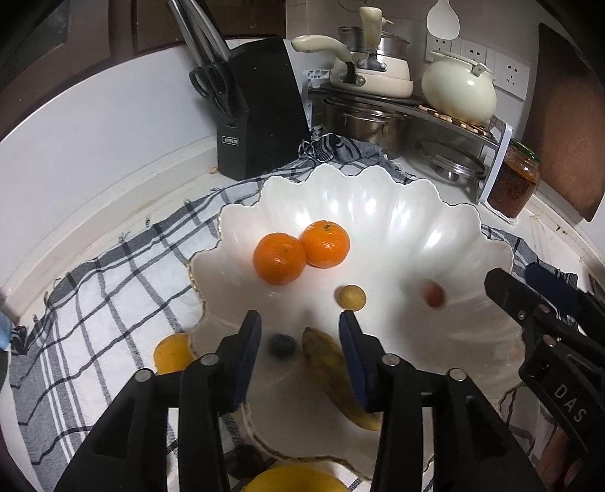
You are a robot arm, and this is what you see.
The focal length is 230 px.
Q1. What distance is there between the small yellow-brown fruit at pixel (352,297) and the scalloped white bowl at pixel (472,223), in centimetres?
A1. 16.2 centimetres

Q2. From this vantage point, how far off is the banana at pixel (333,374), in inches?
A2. 5.2 inches

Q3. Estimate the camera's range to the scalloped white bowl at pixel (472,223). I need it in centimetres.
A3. 20.2 centimetres

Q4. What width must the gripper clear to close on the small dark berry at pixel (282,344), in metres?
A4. 0.022 metres

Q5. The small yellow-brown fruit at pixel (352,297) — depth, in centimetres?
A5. 18.5 centimetres

